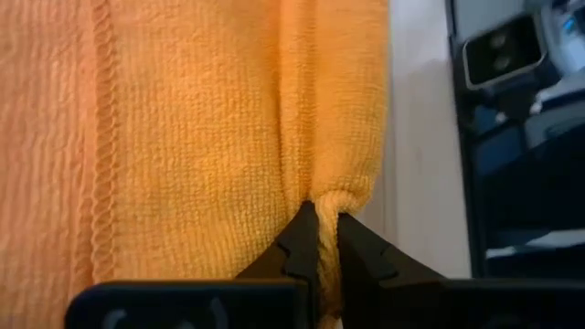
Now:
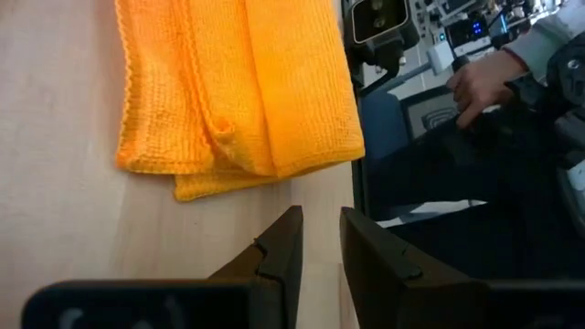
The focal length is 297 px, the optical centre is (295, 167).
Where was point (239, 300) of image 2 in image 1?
on the gripper
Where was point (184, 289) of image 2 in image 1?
on the gripper
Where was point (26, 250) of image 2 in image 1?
out of view
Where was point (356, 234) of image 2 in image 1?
on the gripper
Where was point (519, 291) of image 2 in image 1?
on the gripper
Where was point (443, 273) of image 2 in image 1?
on the gripper
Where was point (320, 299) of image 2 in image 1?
out of view
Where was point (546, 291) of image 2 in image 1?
on the gripper
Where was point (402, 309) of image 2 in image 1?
on the gripper
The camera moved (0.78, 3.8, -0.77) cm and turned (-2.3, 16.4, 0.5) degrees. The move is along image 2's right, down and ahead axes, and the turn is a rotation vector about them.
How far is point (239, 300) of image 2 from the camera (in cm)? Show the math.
Match in image 1: it moves with the camera, so can't triangulate
Depth by eye ≈ 3.4 cm
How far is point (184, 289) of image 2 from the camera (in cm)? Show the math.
Match in image 1: it moves with the camera, so can't triangulate
Depth by eye ≈ 3.4 cm
